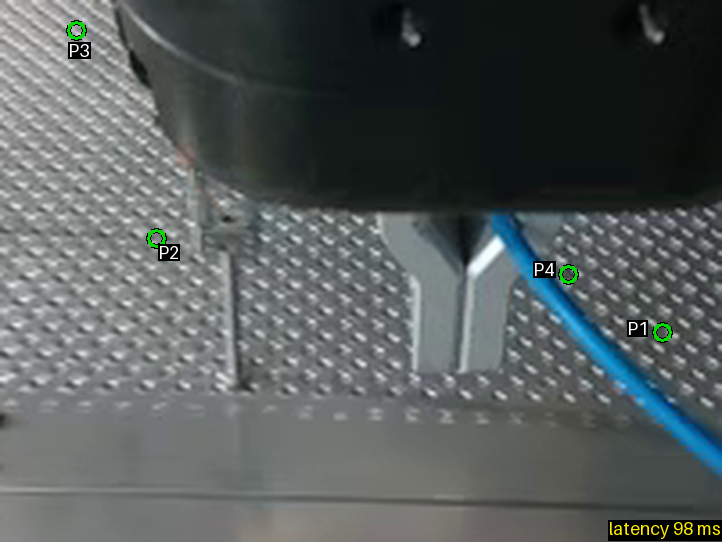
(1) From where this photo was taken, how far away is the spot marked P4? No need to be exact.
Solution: Roughly 696 mm.
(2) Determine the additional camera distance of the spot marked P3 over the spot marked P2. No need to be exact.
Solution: That's about 149 mm.
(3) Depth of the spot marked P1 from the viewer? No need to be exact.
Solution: Maybe 667 mm.
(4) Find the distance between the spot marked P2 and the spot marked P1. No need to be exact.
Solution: It's about 322 mm.
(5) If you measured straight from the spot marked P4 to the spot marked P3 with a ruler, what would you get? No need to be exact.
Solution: Around 424 mm, point to point.
